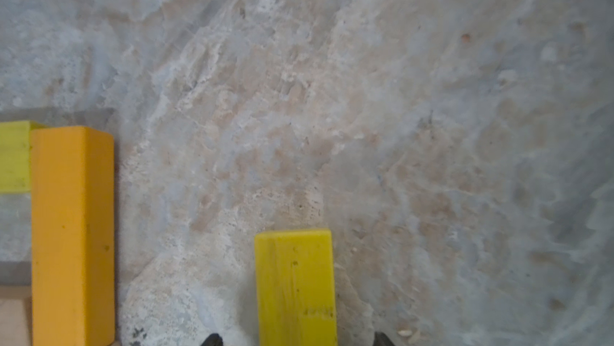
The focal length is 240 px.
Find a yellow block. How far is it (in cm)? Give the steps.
Position in the image: (295, 287)
Opposite edges: (259, 322), (335, 318)
Size in the image = √((335 - 259)² + (322 - 318)²) = 76 px
Physical size ≈ 2.9 cm
Depth = focal length · physical size / size in the image = 240 · 2.9 / 76 = 9.2 cm
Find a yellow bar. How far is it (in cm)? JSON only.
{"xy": [3, 134], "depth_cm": 11.1}
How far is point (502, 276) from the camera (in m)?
0.096
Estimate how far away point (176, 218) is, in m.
0.116
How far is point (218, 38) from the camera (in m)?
0.113
